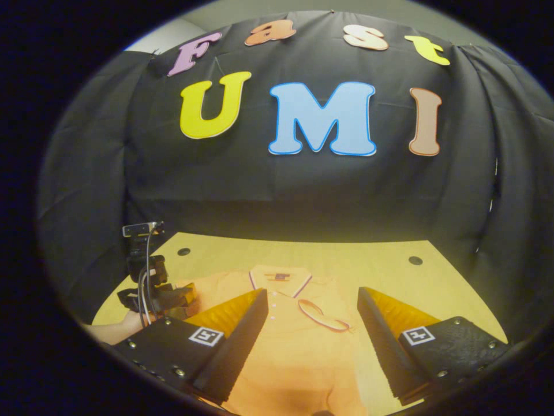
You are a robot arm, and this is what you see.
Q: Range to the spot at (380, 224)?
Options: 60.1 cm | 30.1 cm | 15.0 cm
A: 60.1 cm
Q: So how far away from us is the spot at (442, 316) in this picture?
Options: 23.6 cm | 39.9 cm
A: 23.6 cm
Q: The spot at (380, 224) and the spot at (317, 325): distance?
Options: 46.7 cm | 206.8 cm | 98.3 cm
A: 46.7 cm
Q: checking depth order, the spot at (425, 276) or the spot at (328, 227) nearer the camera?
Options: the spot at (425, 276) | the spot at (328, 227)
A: the spot at (425, 276)
